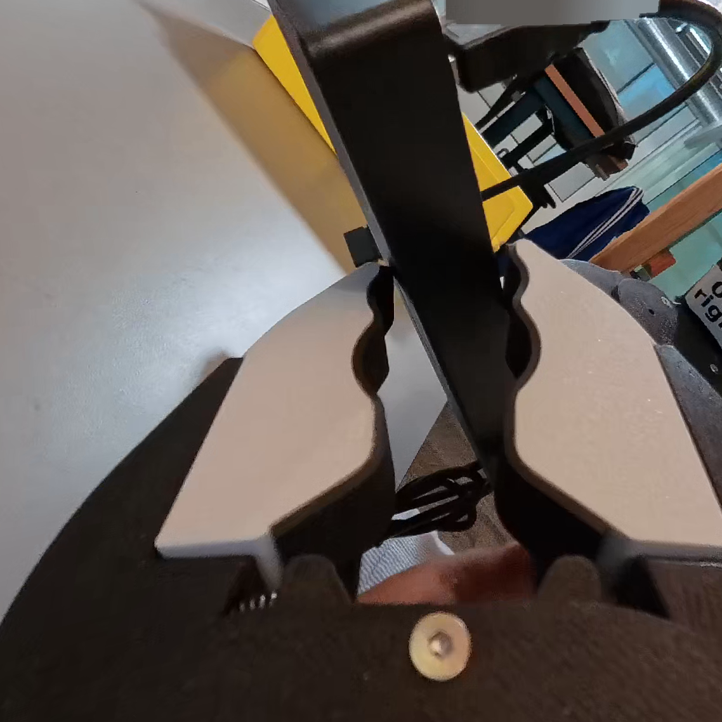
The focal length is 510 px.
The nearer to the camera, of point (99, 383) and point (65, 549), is point (65, 549).
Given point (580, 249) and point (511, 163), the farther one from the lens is point (511, 163).
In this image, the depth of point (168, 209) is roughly 9.6 in.
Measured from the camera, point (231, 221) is 10.8 in away.
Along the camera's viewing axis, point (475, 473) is 8.0 in out.
